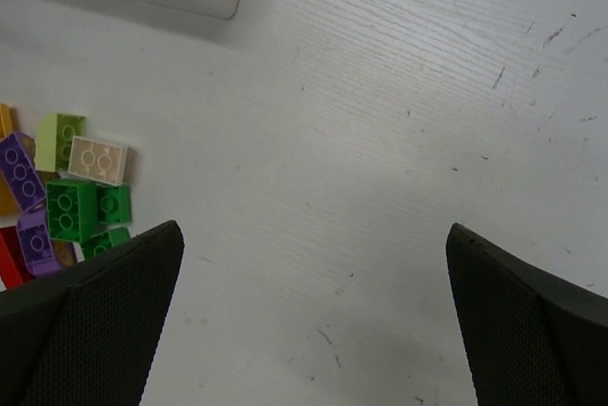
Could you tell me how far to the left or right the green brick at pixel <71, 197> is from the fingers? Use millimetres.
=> 201 millimetres left
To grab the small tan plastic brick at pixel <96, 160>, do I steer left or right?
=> Left
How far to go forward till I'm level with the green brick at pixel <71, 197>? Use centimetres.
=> 13.1 centimetres
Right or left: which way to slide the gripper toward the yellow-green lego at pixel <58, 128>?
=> Left
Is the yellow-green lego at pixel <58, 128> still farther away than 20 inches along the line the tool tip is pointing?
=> No
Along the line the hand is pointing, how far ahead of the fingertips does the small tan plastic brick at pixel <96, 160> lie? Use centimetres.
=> 16.0 centimetres
